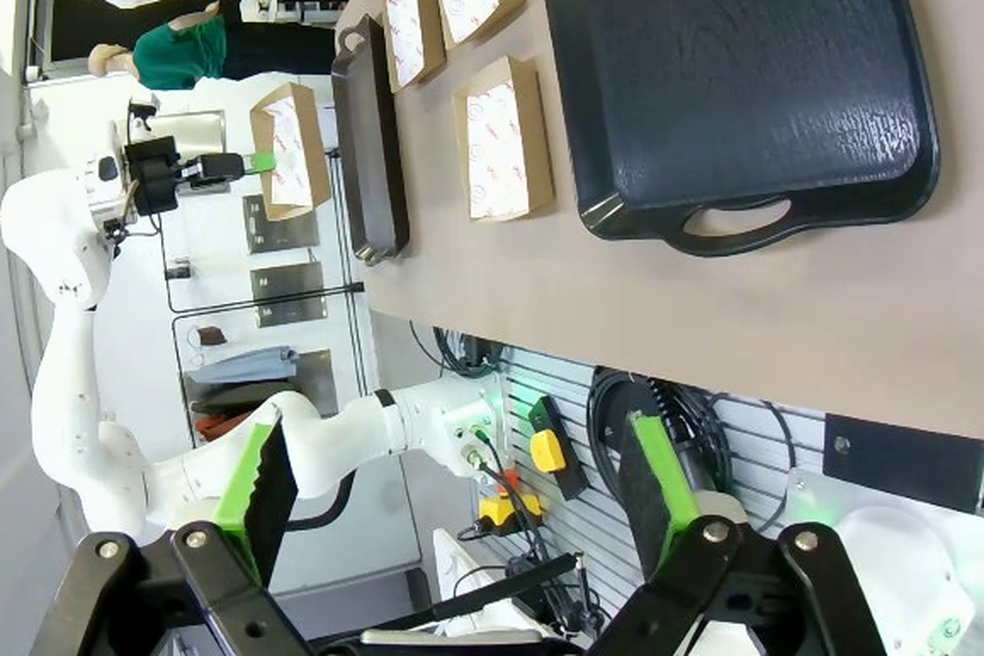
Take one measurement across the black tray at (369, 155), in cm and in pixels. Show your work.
Real size ≈ 39.9 cm
Edges: (355, 26), (382, 258)
Size in pixels = √((382 − 355)² + (258 − 26)²) = 234 px
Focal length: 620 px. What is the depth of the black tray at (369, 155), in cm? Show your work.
Distance from the camera = focal length × real size / size in pixels = 620 × 39.9 / 234 = 105.7 cm
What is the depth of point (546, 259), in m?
0.576
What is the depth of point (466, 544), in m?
1.203
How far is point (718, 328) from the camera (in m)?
0.381
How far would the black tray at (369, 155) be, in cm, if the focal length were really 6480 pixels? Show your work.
Distance from the camera = focal length × real size / size in pixels = 6480 × 39.9 / 234 = 1104.9 cm
